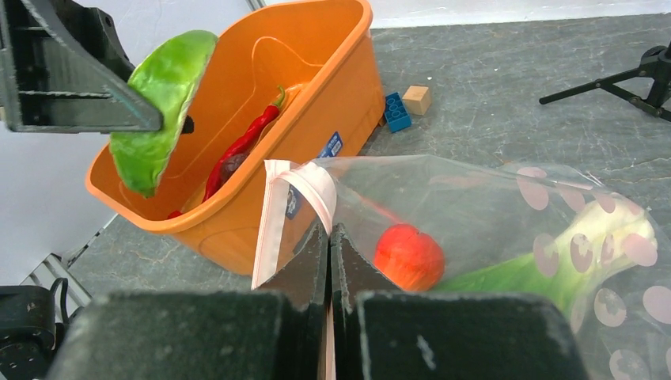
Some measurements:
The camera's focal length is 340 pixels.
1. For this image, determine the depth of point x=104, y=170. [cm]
about 43.9 cm
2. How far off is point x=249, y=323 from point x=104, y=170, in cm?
about 50.1 cm
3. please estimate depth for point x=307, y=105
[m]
about 0.351 m
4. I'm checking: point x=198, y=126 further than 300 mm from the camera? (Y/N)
Y
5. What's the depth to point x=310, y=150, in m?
about 0.386 m
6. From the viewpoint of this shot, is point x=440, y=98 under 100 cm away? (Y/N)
Y
